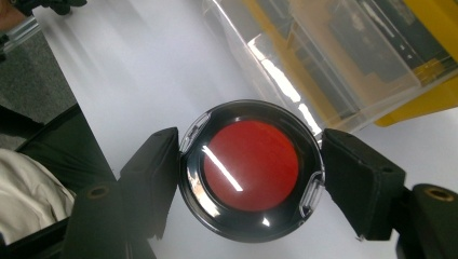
the round red compact real width: 6 centimeters
depth to the round red compact: 9 centimeters
